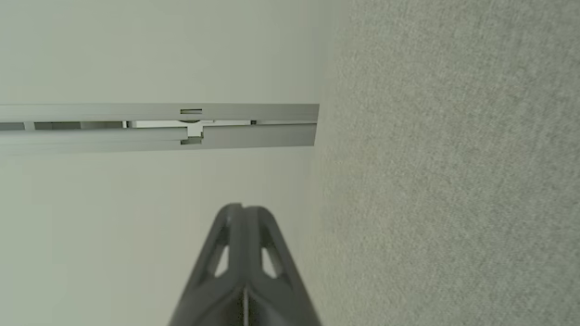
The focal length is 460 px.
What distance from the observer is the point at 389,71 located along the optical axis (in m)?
0.294

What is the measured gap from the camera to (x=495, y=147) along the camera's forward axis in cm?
19.8

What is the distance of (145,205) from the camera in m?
0.778

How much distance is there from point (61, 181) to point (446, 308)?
66.4 centimetres

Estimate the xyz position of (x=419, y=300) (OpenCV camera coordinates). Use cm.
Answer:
(6.8, 7.3, 25.2)

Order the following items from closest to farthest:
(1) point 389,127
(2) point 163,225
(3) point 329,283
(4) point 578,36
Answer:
(4) point 578,36
(1) point 389,127
(3) point 329,283
(2) point 163,225

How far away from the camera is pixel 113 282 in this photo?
83.0cm

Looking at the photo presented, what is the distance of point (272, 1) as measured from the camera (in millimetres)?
681

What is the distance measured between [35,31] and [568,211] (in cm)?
68.6

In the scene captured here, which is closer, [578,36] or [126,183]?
[578,36]

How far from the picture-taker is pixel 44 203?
71.6cm

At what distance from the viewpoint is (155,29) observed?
0.665 meters

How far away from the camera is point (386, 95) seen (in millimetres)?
297

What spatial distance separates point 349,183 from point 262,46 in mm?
416

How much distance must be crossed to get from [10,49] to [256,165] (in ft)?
1.385

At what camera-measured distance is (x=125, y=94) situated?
69.9 centimetres

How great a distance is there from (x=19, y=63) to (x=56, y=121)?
10.0cm

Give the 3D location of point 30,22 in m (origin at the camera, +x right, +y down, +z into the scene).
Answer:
(-0.372, -0.203, 0.621)

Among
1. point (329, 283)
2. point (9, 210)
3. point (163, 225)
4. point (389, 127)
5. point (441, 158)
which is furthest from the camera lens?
point (163, 225)

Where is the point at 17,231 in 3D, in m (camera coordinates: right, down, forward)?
(-0.461, 0.115, 0.721)

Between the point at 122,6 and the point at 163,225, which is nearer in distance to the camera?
the point at 122,6

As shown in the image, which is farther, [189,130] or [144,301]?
[144,301]

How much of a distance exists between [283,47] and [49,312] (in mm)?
651
